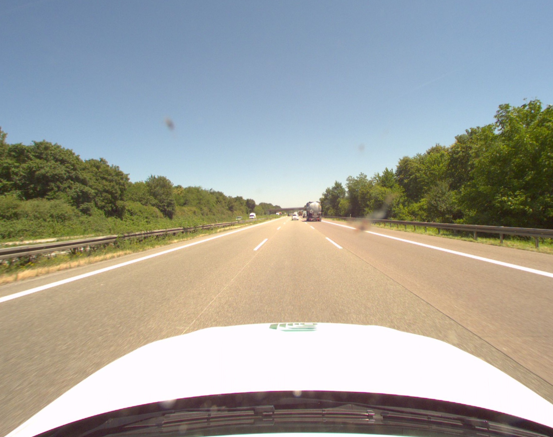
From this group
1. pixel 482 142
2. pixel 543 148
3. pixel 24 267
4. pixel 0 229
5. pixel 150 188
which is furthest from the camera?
pixel 150 188

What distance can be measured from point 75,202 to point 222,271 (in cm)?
4843

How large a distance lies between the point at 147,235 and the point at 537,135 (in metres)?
21.4

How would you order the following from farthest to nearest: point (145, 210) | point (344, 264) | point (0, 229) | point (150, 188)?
point (150, 188) > point (145, 210) > point (0, 229) > point (344, 264)

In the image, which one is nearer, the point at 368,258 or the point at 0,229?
the point at 368,258

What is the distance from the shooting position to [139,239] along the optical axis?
1604 cm

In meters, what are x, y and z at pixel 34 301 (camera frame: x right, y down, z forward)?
(-4.47, 1.51, 5.74)

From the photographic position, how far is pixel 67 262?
34.7ft

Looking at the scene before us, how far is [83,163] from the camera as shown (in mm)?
51476

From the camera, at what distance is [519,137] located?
15.0m

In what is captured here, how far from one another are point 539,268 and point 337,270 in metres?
5.09

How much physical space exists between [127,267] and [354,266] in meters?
6.77

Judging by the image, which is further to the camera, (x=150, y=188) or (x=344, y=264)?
(x=150, y=188)

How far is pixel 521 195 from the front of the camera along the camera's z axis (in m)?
14.9

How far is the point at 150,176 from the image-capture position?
72571mm

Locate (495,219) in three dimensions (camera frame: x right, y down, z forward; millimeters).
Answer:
(12645, 69, 16536)

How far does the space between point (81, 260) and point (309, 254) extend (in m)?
8.17

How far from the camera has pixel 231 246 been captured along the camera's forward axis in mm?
14720

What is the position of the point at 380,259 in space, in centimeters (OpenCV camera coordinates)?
(335, 130, 940)

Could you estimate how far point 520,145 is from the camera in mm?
15642

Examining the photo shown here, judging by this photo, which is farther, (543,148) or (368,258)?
(543,148)

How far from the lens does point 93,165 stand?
53.6m

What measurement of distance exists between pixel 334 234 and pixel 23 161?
48034mm
